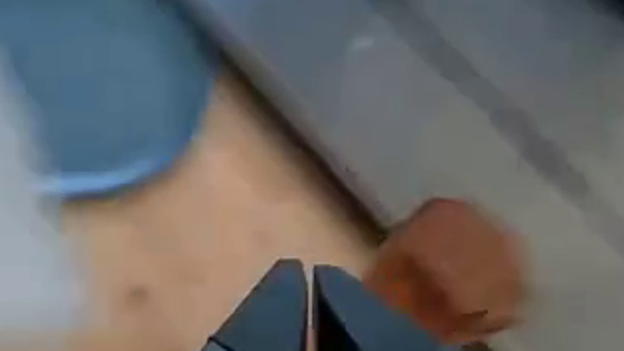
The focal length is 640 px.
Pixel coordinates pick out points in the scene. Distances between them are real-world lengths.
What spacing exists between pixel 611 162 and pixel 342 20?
1.107 meters

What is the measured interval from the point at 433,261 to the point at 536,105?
2217 mm

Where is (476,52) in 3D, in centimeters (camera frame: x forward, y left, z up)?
(249.5, -61.5, 46.6)

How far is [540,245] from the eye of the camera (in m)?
2.065

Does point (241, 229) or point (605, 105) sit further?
point (605, 105)

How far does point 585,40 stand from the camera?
282.0 cm

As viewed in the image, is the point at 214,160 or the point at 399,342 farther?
the point at 214,160

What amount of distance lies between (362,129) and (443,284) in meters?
1.668

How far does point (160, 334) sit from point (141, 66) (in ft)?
0.799

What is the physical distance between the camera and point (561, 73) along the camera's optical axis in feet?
8.611

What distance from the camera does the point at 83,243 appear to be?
45.9 centimetres

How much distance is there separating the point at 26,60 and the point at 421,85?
6.119 ft

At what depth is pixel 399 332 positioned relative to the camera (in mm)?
79

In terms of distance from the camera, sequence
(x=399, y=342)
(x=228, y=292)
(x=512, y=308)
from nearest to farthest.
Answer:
(x=399, y=342) → (x=512, y=308) → (x=228, y=292)

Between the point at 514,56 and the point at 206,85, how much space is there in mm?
2210

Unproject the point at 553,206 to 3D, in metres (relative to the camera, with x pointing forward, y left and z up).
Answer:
(2.192, -0.791, -0.102)

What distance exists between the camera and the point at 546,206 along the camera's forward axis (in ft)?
7.139

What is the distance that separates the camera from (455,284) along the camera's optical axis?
0.390m

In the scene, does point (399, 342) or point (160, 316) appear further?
point (160, 316)

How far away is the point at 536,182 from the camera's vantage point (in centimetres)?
222.1

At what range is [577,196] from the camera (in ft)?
7.421

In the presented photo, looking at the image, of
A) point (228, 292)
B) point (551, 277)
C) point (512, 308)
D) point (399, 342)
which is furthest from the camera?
point (551, 277)

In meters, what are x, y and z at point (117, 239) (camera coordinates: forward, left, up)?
(0.473, 0.147, -0.049)
